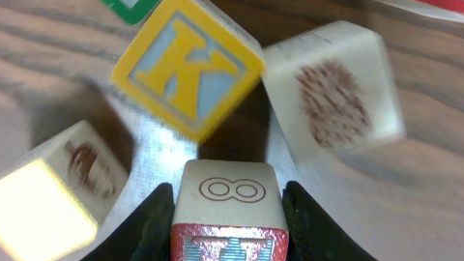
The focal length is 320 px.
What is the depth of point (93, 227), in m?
0.097
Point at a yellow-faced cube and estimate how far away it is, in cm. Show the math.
Location: (42, 209)
Edge pixels: (25, 163), (87, 244)
Span in pixels = sqrt((87 - 25)**2 + (244 - 163)**2) = 102 px
Physical span ~ 3.2 cm
Distance from the camera = focal length * physical span / span in pixels = 320 * 3.2 / 102 = 10.0 cm
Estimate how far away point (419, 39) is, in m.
0.104
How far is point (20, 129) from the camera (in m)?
0.121
